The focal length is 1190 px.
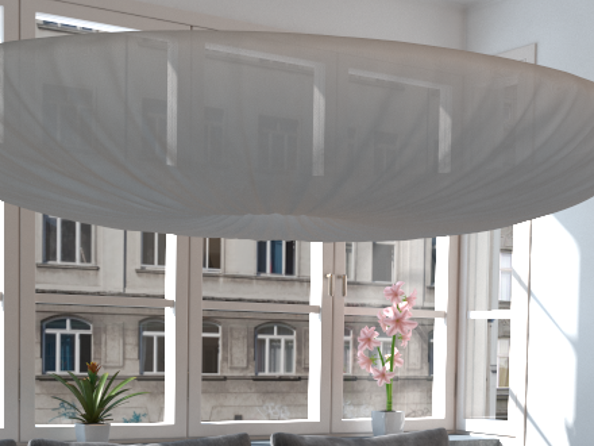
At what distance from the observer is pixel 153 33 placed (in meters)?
1.76

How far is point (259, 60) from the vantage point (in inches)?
68.3

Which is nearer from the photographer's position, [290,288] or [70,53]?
[70,53]

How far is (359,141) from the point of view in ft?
6.04

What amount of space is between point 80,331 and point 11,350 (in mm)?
50410

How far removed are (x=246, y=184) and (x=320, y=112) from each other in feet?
0.82

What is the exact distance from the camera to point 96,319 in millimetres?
54096

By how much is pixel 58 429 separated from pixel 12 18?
1.52 m

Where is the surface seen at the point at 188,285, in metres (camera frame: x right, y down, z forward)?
(-0.44, 0.26, 4.91)

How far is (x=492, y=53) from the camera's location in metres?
5.54

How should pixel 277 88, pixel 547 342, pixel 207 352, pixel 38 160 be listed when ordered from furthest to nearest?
pixel 207 352 → pixel 547 342 → pixel 38 160 → pixel 277 88

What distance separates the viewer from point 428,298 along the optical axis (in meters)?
54.1

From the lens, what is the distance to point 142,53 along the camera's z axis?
69.2 inches

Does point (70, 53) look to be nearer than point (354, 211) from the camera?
Yes

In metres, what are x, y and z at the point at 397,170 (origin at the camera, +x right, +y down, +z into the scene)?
(0.16, -0.08, 1.93)

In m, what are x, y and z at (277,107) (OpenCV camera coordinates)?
(-0.03, -0.16, 1.78)

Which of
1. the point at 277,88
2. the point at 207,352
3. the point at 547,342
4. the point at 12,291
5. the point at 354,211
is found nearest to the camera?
the point at 277,88

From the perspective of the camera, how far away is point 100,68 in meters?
1.78

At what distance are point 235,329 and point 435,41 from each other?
48.8 meters

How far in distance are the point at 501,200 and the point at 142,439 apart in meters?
2.93

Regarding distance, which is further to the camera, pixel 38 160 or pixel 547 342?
pixel 547 342

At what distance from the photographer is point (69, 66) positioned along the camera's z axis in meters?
1.80

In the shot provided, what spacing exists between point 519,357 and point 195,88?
12.1 feet
